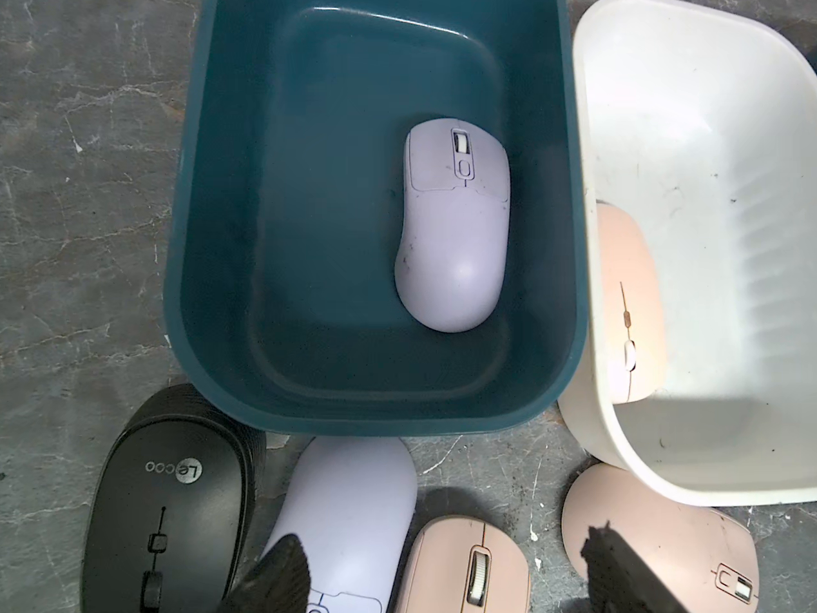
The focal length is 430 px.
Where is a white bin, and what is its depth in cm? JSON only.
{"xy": [705, 123], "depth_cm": 29.7}
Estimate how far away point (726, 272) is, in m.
0.285
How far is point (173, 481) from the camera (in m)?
0.171
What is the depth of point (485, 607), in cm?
18.5
